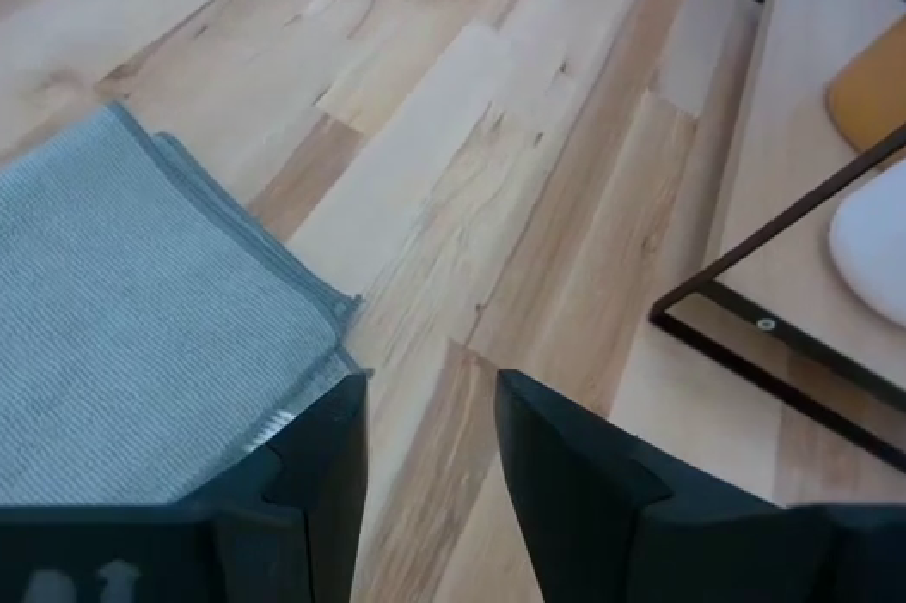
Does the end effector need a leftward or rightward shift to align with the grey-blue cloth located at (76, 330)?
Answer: Left
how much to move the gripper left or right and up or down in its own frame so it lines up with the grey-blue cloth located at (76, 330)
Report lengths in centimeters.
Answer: Left by 12.4 cm / down by 2.7 cm
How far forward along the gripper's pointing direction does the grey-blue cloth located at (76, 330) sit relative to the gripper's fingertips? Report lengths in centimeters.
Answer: About 9.5 cm
